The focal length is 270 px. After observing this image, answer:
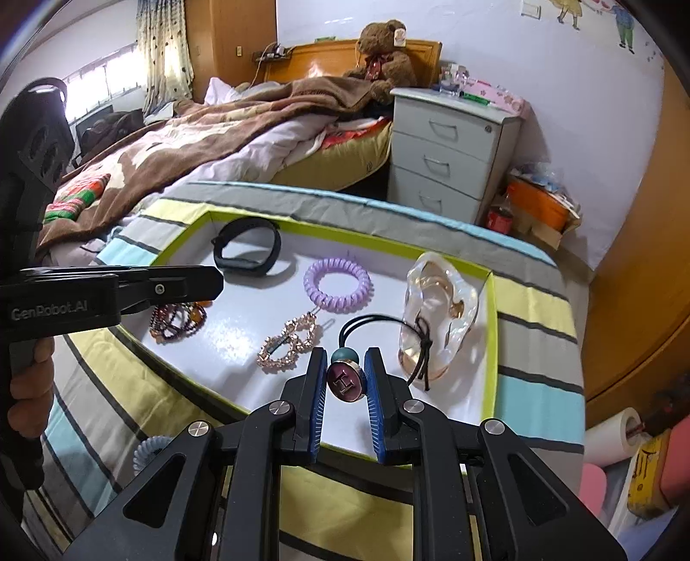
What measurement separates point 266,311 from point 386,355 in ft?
0.315

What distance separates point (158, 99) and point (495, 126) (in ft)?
8.877

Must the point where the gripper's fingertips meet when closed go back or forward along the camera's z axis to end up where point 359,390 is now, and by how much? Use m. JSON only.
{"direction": "back", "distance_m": 0.019}

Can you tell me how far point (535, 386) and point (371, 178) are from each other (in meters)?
1.048

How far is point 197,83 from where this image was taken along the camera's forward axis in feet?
5.106

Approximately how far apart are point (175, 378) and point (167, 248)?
12.1cm

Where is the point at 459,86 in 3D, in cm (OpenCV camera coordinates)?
(45.1, -79.2, 73.2)

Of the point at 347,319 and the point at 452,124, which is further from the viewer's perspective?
the point at 452,124

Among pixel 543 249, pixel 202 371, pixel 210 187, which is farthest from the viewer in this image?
pixel 543 249

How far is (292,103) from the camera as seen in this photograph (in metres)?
0.805

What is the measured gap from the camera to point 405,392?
9.0 centimetres

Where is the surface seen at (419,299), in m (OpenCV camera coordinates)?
(0.049, 0.006, 0.164)

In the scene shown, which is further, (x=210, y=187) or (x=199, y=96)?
(x=199, y=96)

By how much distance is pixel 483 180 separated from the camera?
0.720 meters

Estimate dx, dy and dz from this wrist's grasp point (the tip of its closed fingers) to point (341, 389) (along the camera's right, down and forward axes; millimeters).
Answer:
(-2, 8, -16)

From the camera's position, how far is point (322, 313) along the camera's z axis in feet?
0.649

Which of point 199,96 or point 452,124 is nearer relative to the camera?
point 452,124

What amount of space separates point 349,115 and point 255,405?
1.007 meters

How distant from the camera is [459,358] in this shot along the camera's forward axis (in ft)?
0.562

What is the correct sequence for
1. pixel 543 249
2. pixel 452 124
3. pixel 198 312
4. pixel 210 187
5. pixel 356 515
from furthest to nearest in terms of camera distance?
pixel 543 249, pixel 452 124, pixel 210 187, pixel 198 312, pixel 356 515

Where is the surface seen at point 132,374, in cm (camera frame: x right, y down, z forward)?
(-17.0, 6.8, 15.6)

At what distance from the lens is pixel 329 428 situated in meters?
0.143

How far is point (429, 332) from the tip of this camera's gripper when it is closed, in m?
0.055

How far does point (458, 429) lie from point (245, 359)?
146 mm

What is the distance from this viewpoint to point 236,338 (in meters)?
0.182

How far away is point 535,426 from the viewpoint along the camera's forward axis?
0.132 meters

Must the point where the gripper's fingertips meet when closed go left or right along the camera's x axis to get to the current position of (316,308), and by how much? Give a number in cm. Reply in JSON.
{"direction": "left", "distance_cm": 2.1}
